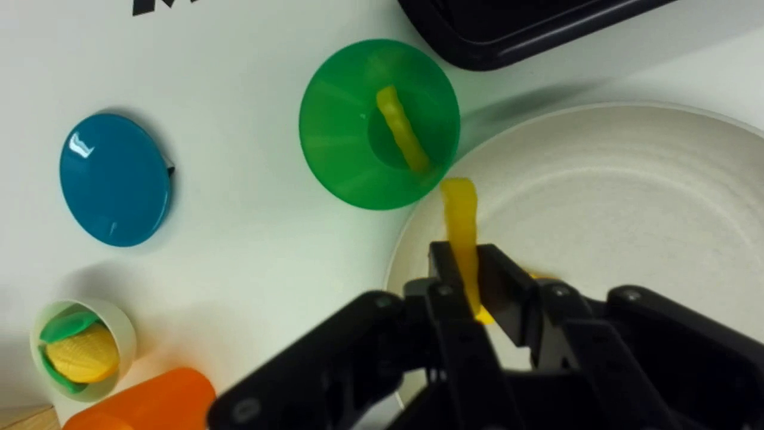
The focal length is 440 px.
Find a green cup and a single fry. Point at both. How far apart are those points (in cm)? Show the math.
Green cup: pixel (334, 131), depth: about 24.6 cm
Single fry: pixel (461, 208), depth: about 16.8 cm
Offset in the image plane: about 7.3 cm
Depth offset = 24.6 - 16.8 = 7.8 cm
Distance = sqrt(offset in the image plane^2 + depth offset^2) = sqrt(7.3^2 + 7.8^2) = 10.7 cm
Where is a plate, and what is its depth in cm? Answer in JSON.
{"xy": [626, 233], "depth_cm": 25.5}
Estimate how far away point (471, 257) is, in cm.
16.8
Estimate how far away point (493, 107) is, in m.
0.265
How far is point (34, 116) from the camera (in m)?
0.342
